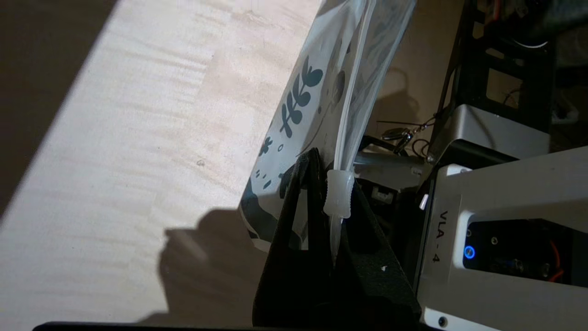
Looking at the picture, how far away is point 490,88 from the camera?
1.349ft

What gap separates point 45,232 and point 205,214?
9.6 cm

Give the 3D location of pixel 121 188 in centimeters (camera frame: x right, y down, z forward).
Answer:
(-11.5, 1.1, 19.7)

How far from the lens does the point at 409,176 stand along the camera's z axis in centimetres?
84.6

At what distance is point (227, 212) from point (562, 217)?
27.0cm

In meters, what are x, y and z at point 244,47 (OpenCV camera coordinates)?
(-0.040, -0.099, 0.236)

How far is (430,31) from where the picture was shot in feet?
4.24

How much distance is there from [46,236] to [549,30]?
579 mm

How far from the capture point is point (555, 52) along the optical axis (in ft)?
1.44

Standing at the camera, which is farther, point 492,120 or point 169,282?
point 492,120

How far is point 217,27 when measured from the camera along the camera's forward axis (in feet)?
0.77

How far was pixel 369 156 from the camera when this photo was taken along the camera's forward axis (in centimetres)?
82.1

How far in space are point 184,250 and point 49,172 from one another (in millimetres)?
99

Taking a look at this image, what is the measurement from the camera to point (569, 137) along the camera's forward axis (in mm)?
1363

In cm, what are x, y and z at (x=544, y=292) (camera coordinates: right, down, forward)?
(15.7, 7.6, 18.7)

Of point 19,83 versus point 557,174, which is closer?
point 19,83

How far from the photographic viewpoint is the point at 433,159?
40.6 centimetres

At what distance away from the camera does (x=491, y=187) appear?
29.4 centimetres

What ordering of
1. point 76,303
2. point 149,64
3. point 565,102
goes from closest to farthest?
point 76,303 < point 149,64 < point 565,102

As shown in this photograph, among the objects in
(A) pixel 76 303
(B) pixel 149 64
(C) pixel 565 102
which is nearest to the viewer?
(A) pixel 76 303

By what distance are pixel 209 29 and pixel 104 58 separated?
78 mm

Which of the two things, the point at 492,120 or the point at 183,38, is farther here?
the point at 492,120

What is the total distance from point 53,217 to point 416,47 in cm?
137.7
